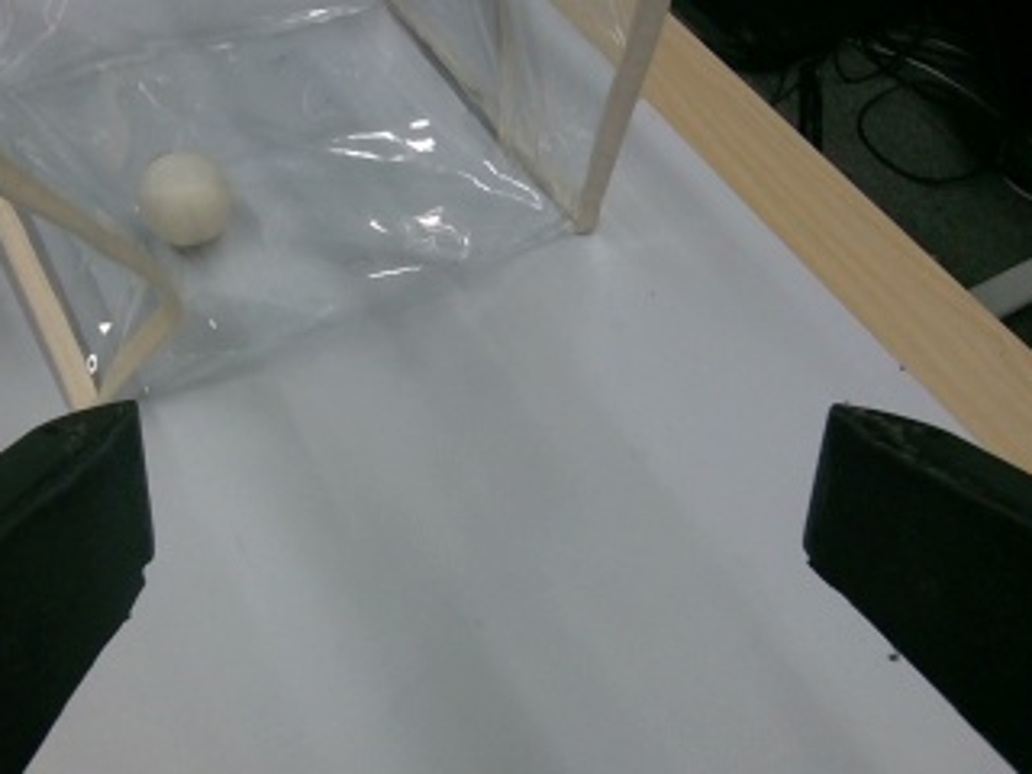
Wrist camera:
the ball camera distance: 306 millimeters
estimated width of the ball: 41 millimeters
